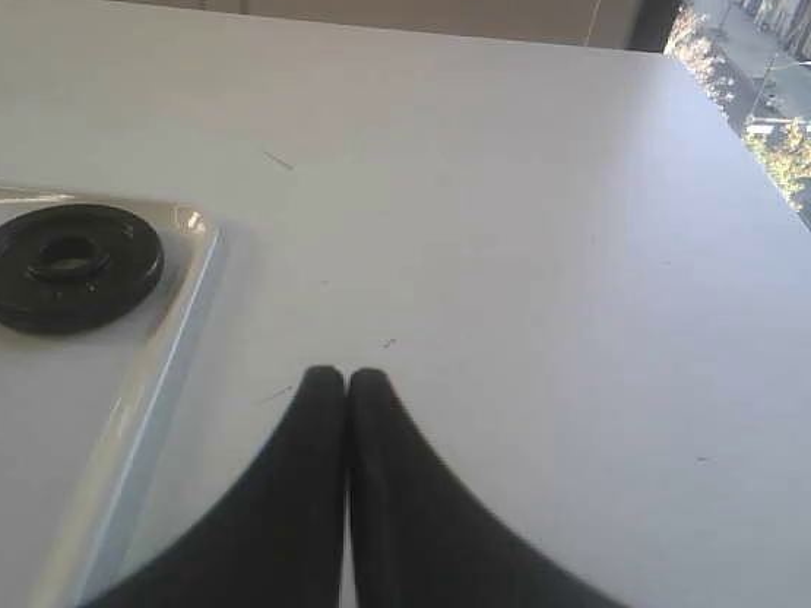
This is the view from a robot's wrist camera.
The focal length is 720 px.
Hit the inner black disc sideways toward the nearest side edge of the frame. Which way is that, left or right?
left
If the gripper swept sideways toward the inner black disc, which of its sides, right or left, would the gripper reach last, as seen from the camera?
left
